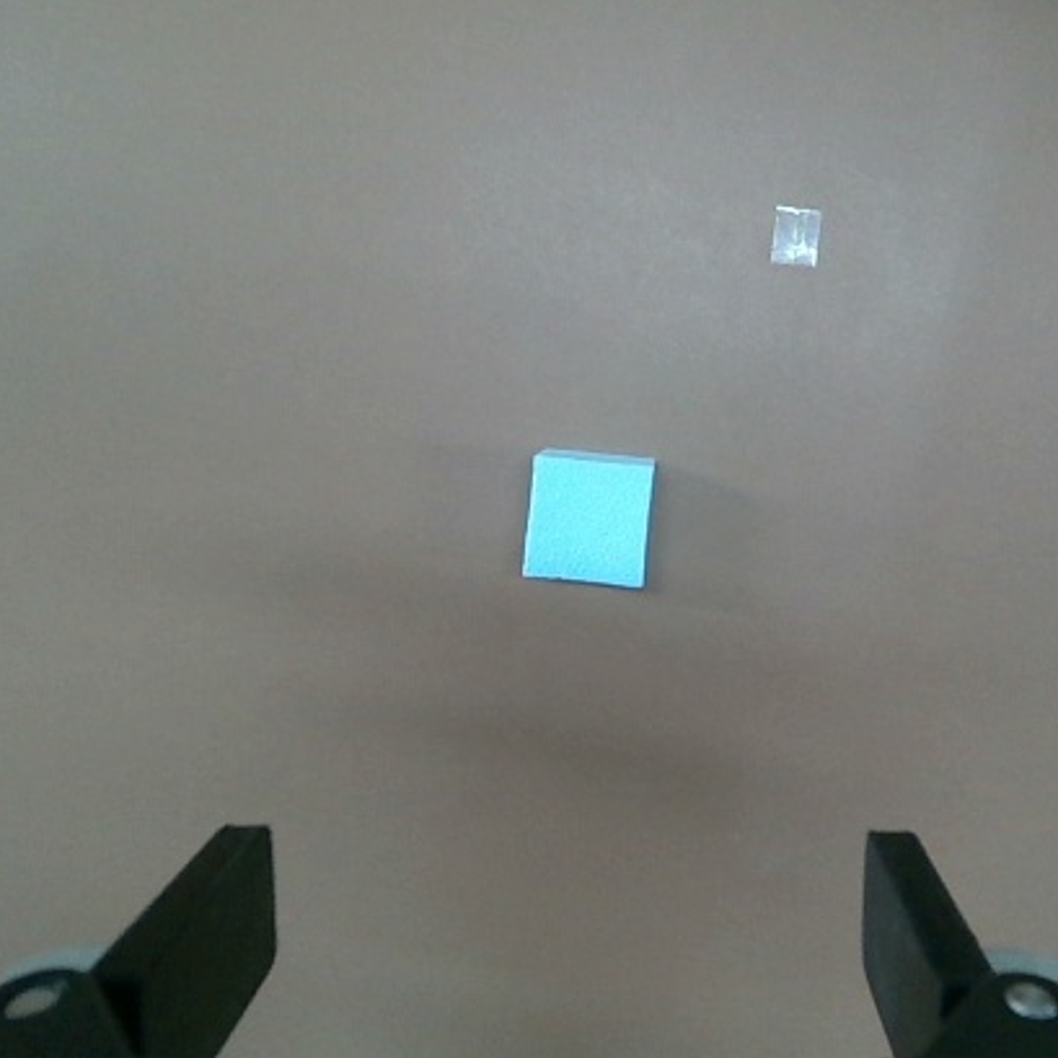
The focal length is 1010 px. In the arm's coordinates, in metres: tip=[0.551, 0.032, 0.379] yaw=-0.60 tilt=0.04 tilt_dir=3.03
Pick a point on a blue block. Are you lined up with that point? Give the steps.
Blue block: at (591, 521)
Going straight down, the gripper lands at: (638, 527)
Gap right in the image ≈ -0.023 m
Gap up in the image ≈ 0.004 m
Image right, in the arm's axes = (cos(yaw), sin(yaw)) = (cos(-0.60), sin(-0.60)) = (0.825, -0.565)
Image up, in the arm's axes = (-sin(yaw), cos(yaw)) = (0.565, 0.825)
Move = gap right × image right + gap up × image up = -0.023 × (0.825, -0.565) + 0.004 × (0.565, 0.825) = (-0.017, 0.016) m
Target = tip + move = (0.551, 0.032) + (-0.017, 0.016) = (0.534, 0.048) m
Length of the move = √((-0.017)² + 0.016²) = 0.023 m
Lined up (within 0.02 m)? 0.023 ≥ 0.02, so no
